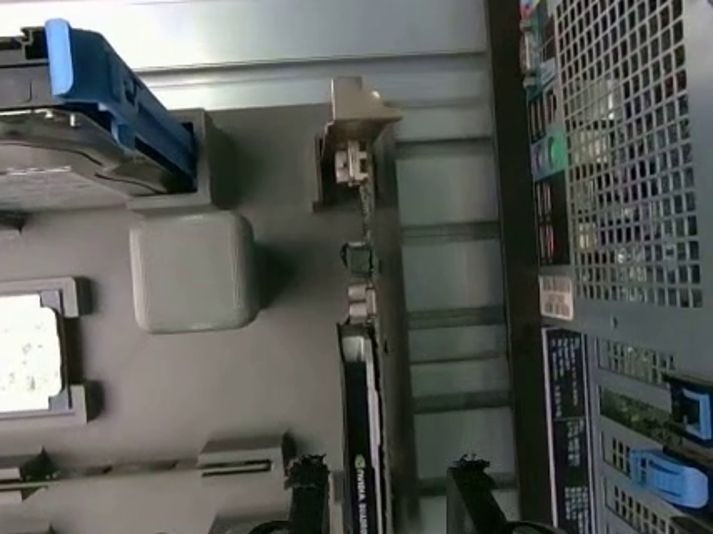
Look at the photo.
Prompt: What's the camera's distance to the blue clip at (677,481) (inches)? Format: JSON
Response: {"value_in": 6.8}

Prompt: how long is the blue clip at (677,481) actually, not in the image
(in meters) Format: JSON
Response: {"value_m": 0.025}

